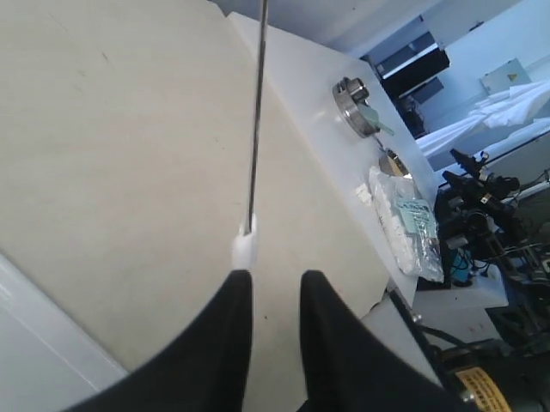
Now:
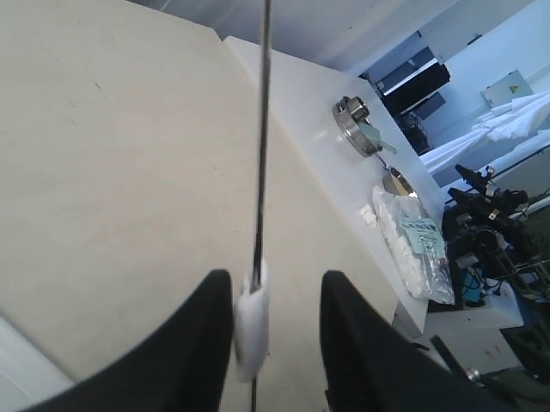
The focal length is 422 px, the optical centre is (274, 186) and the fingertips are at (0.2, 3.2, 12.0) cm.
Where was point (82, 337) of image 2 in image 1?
[95, 294]
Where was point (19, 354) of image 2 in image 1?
[36, 305]
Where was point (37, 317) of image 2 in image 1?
[52, 273]
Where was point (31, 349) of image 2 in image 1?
[48, 302]
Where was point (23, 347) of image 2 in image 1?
[40, 299]
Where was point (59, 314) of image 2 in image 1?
[73, 272]
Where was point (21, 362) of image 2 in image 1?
[37, 312]
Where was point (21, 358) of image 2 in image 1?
[37, 309]
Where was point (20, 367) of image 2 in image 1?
[37, 318]
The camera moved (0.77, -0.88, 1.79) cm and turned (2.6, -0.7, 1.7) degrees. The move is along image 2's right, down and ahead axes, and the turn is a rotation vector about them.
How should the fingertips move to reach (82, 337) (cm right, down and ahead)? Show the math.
Match in image 1: (95, 294)
Lens distortion: small
With the camera's turn undone = (95, 294) rotated by (-2.6, 0.7, -1.7) degrees = (102, 319)
Disparity in x = 102 − 82 = 20 px
Pixels from centre = 102 − 274 = -172 px
Depth = (focal length × move right − pixels from centre × move ahead) / disparity = (422 × 0.77 − (-172) × 1.79) / 20 = (324.94 − (-307.88)) / 20 = 632.82 / 20 = 31.6 cm
Right of the camera ≈ -14.1 cm
Down from the camera ≈ 11.2 cm
Offset = (right, down, depth) − fingertips = (-14.1, 11.2, 31.6) − (0.2, 3.2, 12.0) = (-14.3, 8.0, 19.6) cm
Would the fingertips close on that exact spot? no
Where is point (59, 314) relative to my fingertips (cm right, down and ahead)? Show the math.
Match in image 1: (73, 272)
Lens distortion: small
With the camera's turn undone = (73, 272) rotated by (-2.6, 0.7, -1.7) degrees = (80, 297)
Disparity in x = 80 − 59 = 21 px
Pixels from centre = 80 − 274 = -194 px
Depth = (focal length × move right − pixels from centre × move ahead) / disparity = (422 × 0.77 − (-194) × 1.79) / 21 = (324.94 − (-347.26)) / 21 = 672.2 / 21 = 32.0 cm
Right of the camera ≈ -16.1 cm
Down from the camera ≈ 9.6 cm
Offset = (right, down, depth) − fingertips = (-16.1, 9.6, 32.0) − (0.2, 3.2, 12.0) = (-16.3, 6.4, 20.0) cm
Would the fingertips close on that exact spot? no
